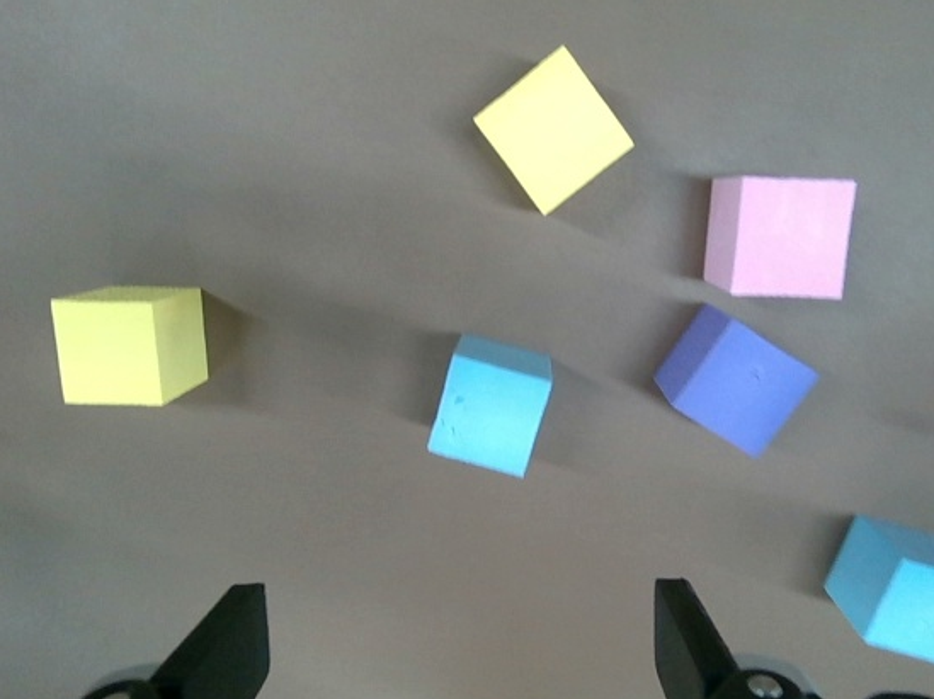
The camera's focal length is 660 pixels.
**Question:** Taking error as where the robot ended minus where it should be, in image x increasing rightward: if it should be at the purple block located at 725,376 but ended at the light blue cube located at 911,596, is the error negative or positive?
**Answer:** positive

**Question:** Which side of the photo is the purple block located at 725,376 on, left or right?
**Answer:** right

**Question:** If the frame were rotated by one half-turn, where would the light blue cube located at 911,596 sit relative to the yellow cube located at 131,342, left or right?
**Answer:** left

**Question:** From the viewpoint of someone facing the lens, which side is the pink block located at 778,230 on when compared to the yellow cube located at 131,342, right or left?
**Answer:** left

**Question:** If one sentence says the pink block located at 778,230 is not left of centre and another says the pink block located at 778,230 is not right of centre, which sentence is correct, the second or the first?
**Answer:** the first

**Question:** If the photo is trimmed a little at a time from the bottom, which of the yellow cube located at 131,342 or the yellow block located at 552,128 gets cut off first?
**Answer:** the yellow cube

